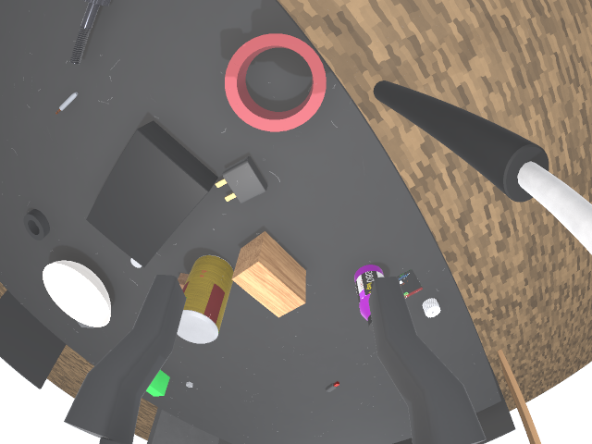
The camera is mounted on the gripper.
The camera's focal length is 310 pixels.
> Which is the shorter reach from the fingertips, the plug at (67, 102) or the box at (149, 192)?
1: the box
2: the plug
1
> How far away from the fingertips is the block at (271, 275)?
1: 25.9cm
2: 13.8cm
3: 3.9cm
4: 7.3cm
1
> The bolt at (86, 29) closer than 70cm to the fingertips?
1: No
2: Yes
2
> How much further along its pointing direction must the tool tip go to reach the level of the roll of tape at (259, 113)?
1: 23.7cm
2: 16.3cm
1
